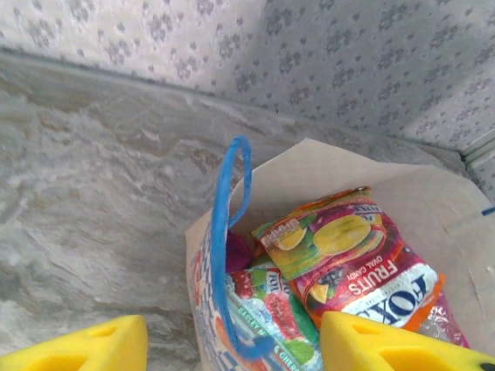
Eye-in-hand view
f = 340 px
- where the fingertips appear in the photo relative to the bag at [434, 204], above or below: below
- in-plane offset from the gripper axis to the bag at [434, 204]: 0.22 m right and 0.09 m down
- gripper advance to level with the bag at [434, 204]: 0.27 m
